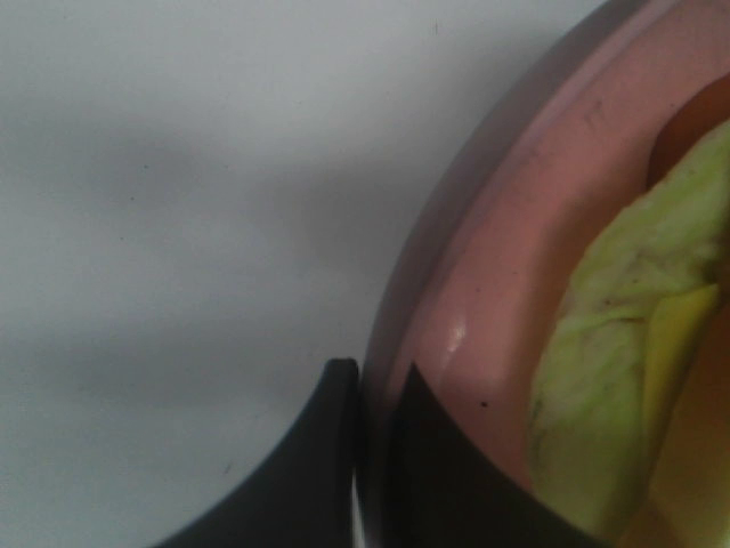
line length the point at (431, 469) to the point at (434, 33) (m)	0.165
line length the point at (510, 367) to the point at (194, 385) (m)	0.146
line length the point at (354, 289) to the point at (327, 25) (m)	0.100
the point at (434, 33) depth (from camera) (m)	0.202
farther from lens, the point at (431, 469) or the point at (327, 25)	point at (327, 25)
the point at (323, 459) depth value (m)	0.079
